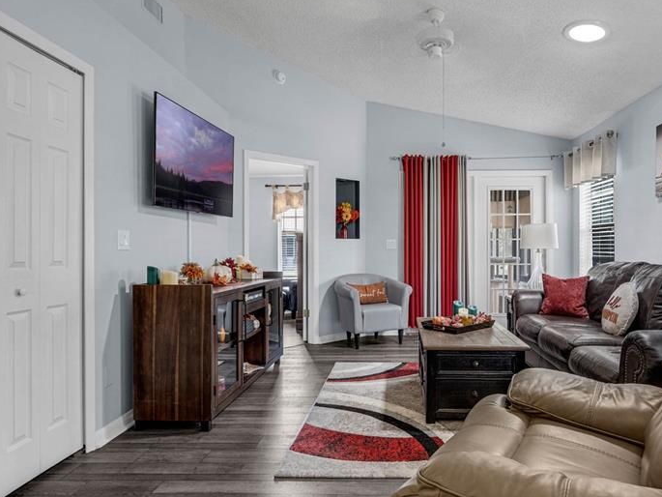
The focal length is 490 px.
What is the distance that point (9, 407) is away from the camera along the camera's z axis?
225cm

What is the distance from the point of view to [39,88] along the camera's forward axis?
2451mm

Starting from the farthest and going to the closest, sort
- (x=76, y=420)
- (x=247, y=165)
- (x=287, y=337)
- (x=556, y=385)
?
(x=287, y=337)
(x=247, y=165)
(x=76, y=420)
(x=556, y=385)

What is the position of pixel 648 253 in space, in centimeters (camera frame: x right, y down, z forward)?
(285, 5, 409)

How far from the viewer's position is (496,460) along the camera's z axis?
36.5 inches

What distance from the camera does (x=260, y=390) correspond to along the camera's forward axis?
12.5 feet

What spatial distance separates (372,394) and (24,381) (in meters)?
2.11

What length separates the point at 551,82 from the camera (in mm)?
4257

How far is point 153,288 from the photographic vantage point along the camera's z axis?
9.93ft

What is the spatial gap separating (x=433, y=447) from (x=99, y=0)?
3.18m

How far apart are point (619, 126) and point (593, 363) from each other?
3.02m

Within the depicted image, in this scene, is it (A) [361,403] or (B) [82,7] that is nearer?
(B) [82,7]

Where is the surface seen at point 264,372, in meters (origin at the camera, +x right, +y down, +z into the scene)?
(-0.56, 1.07, 4.28)

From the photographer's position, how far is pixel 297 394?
3.66 m

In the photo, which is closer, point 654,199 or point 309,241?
point 654,199

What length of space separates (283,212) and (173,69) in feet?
15.3

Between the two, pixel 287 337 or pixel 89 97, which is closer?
pixel 89 97

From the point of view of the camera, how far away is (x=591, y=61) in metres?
3.69

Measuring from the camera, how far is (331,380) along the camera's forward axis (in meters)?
3.96

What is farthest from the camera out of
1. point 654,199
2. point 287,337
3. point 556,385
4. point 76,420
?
point 287,337

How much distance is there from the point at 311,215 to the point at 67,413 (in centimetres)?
330

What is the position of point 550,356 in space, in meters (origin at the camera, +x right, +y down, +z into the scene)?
(1.64, 0.80, 3.47)

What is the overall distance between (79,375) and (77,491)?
0.64m
